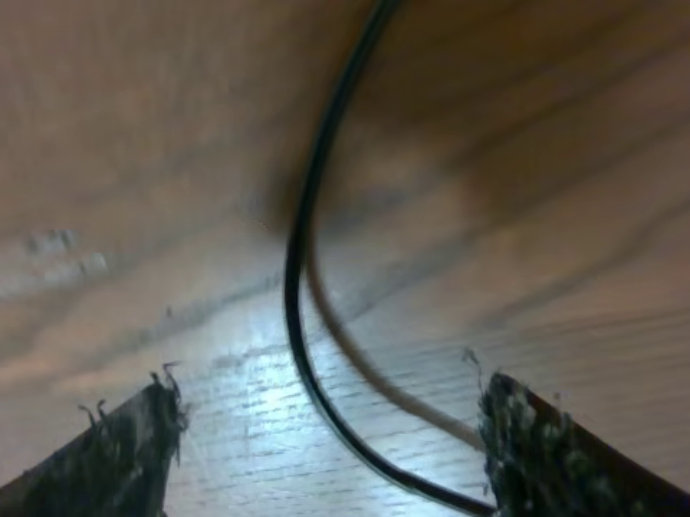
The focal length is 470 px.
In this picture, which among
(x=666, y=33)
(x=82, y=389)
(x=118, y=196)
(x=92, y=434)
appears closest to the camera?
(x=92, y=434)

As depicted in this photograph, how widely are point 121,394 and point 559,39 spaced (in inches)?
6.57

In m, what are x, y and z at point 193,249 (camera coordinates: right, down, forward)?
(-0.045, -0.003, 0.137)

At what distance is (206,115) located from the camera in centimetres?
12.5

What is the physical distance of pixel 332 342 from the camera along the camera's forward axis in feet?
0.46

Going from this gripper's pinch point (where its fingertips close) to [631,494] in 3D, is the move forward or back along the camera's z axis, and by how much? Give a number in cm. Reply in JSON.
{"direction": "back", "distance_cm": 3.5}

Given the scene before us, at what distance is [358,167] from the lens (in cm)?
12.4

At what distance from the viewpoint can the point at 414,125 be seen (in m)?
0.12

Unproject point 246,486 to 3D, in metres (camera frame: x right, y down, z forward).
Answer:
(-0.035, 0.080, 0.162)

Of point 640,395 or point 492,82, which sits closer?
point 492,82

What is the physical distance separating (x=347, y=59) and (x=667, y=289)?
0.10m

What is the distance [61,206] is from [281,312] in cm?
7.5

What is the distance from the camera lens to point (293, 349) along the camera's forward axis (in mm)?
143

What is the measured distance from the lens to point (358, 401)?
14.7 centimetres

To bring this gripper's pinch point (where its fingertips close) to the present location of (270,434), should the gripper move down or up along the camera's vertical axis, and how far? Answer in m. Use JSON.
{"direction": "down", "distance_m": 0.024}

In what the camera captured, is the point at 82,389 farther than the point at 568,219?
Yes

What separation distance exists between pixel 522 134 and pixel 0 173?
0.495 ft

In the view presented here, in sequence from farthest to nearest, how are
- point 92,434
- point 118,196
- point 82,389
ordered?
point 82,389
point 118,196
point 92,434

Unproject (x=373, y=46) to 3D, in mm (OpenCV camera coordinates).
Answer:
(7, -52, 115)

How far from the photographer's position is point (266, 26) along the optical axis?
0.12 m

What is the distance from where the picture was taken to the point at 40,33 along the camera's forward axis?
0.401 feet

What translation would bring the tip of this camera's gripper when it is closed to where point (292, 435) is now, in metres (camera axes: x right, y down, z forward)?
(-0.011, 0.024, 0.058)

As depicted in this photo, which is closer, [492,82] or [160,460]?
[160,460]

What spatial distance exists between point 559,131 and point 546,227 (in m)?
0.02

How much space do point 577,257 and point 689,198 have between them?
0.094 ft

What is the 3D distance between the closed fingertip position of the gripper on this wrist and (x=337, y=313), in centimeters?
4.7

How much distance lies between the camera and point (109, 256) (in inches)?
5.53
